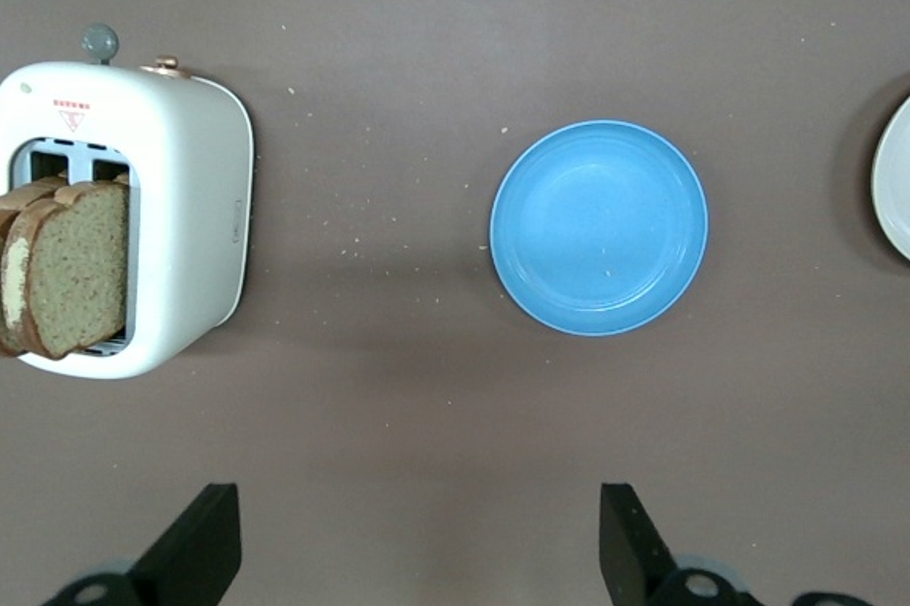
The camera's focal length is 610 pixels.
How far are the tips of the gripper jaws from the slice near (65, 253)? 326 millimetres.
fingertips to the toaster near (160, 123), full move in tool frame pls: Left 191 millimetres, up 134 millimetres, forward 253 millimetres.
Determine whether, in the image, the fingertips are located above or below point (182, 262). Below.
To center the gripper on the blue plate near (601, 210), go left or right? Right.
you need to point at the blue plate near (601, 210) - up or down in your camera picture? Up.
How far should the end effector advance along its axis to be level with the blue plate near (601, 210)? 415 millimetres.
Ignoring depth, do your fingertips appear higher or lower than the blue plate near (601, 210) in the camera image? Lower.
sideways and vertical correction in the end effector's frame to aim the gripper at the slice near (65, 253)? Left 236 millimetres, up 50 millimetres.
